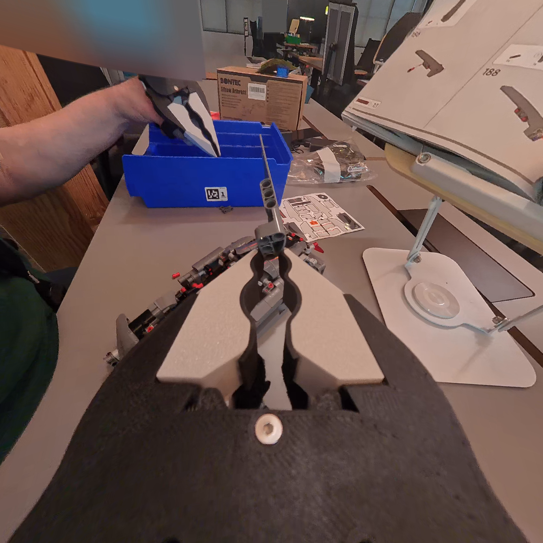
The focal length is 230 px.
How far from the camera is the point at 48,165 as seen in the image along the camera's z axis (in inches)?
14.70

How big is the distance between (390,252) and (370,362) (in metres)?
0.389

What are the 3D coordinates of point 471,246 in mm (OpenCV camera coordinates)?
(389, -48, 442)

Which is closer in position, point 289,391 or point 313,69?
point 289,391

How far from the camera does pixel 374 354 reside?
70mm

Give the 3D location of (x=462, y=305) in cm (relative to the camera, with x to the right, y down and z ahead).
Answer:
(27.9, 5.0, 33.3)

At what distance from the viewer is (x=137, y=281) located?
0.324 meters

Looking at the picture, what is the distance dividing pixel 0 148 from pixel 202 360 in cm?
51.5

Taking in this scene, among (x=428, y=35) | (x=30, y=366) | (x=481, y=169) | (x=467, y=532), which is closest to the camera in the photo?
(x=467, y=532)

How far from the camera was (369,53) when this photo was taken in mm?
3294

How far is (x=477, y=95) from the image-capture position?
21.6 cm

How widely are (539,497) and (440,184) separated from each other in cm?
29.7

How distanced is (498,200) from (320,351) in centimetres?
23.7

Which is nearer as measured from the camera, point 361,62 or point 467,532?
point 467,532

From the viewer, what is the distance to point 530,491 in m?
0.201

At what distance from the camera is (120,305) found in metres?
0.295

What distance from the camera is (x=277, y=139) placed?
506mm

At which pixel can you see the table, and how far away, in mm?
[164, 243], 381 mm
